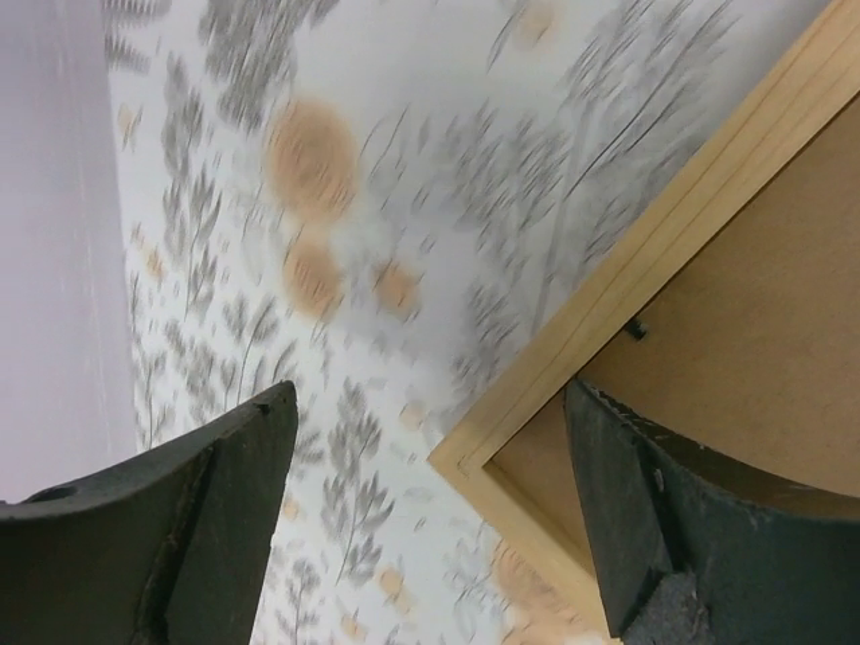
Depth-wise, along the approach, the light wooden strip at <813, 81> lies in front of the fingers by 2.0 cm.
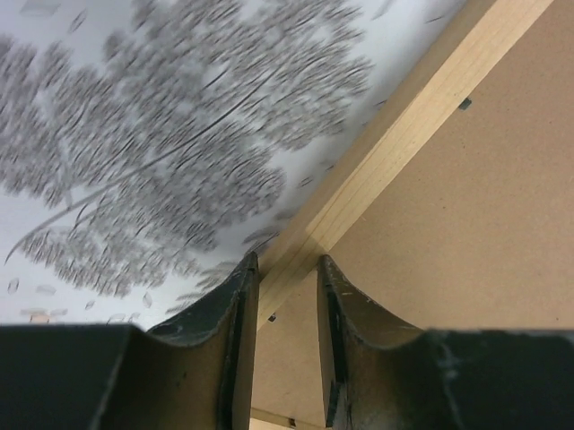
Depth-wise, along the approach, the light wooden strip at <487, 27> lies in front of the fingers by 3.7 cm.
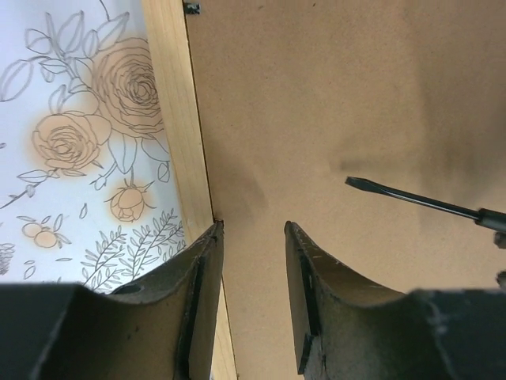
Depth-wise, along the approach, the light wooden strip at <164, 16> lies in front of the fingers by 4.9 cm.
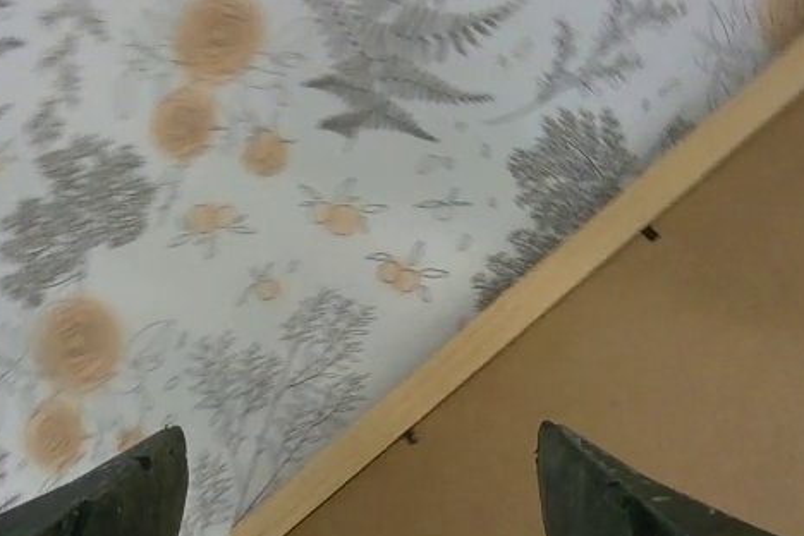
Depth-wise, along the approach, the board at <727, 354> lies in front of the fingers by 8.1 cm.
